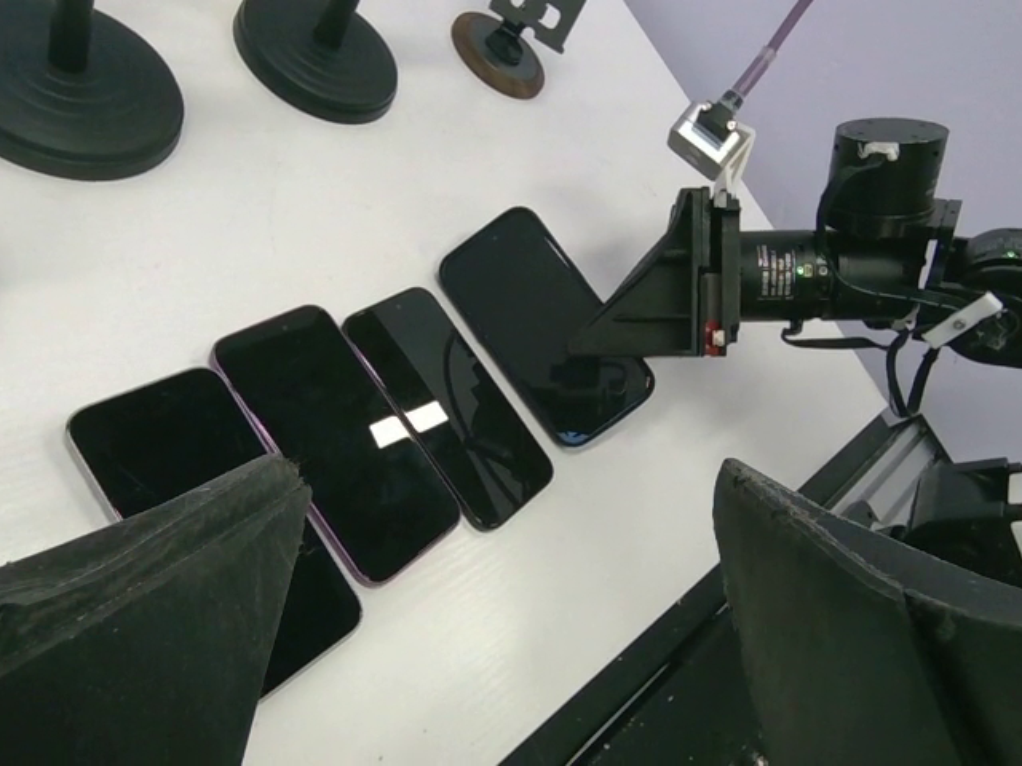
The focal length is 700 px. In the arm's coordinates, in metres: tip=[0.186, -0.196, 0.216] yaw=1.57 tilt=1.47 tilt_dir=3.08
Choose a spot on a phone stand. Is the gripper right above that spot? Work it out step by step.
Phone stand: at (53, 86)
Going straight down, the gripper lands at: (253, 645)
Offset right in the picture ≈ -0.159 m
Offset up in the picture ≈ 0.242 m
Picture right, in the arm's axes = (cos(yaw), sin(yaw)) = (cos(1.57), sin(1.57)) = (0.001, 1.000)
Picture up, in the arm's axes = (-sin(yaw), cos(yaw)) = (-1.000, 0.001)
Move = offset right × picture right + offset up × picture up = -0.159 × (0.001, 1.000) + 0.242 × (-1.000, 0.001) = (-0.242, -0.159) m
Target = tip + move = (0.186, -0.196) + (-0.242, -0.159) = (-0.056, -0.355) m
Distance to move = √((-0.242)² + (-0.159)²) = 0.290 m
Lined up (within 0.02 m)? 0.290 ≥ 0.02, so no
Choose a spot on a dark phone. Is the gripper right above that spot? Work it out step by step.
Dark phone: at (294, 371)
Going straight down, the gripper lands at: (253, 645)
Offset right in the picture ≈ -0.011 m (measured in the arm's xy plane; from this camera angle, the point appears right of the landing spot)
Offset up in the picture ≈ 0.134 m
Picture right, in the arm's axes = (cos(yaw), sin(yaw)) = (cos(1.57), sin(1.57)) = (0.001, 1.000)
Picture up, in the arm's axes = (-sin(yaw), cos(yaw)) = (-1.000, 0.001)
Move = offset right × picture right + offset up × picture up = -0.011 × (0.001, 1.000) + 0.134 × (-1.000, 0.001) = (-0.134, -0.011) m
Target = tip + move = (0.186, -0.196) + (-0.134, -0.011) = (0.052, -0.207) m
Distance to move = √((-0.134)² + (-0.011)²) = 0.134 m
Lined up (within 0.02 m)? 0.134 ≥ 0.02, so no
